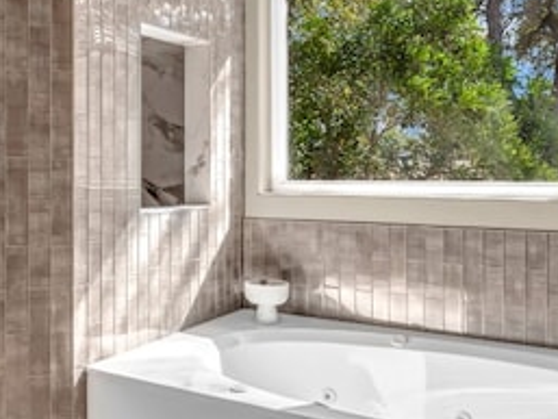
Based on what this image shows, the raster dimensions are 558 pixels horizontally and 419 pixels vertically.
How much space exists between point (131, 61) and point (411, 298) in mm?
1433

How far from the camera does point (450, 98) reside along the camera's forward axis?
2.77m

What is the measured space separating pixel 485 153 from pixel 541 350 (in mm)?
737

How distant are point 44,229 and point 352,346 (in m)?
1.25

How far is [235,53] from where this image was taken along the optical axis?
295cm

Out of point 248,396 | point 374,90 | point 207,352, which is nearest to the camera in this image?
point 248,396

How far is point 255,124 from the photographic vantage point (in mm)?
3007

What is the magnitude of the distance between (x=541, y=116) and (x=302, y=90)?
0.96 m

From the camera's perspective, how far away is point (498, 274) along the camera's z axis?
264cm

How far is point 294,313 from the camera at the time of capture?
3009 millimetres

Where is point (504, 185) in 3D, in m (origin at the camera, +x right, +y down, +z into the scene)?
(0.83, -0.10, 2.70)

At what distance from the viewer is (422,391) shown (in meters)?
2.60

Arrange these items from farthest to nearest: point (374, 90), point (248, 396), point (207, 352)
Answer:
point (374, 90), point (207, 352), point (248, 396)

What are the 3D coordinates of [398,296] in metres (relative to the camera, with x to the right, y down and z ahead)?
(0.45, 0.34, 2.80)

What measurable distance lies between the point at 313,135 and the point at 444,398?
1174 millimetres

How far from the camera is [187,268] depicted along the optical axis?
2711mm

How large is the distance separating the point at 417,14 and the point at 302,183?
861 mm

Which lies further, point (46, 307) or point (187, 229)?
point (187, 229)

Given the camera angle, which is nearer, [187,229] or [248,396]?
[248,396]

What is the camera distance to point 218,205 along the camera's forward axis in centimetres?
288

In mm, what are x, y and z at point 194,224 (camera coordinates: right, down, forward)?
(-360, 59, 2730)

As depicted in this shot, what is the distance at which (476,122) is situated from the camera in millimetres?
2738
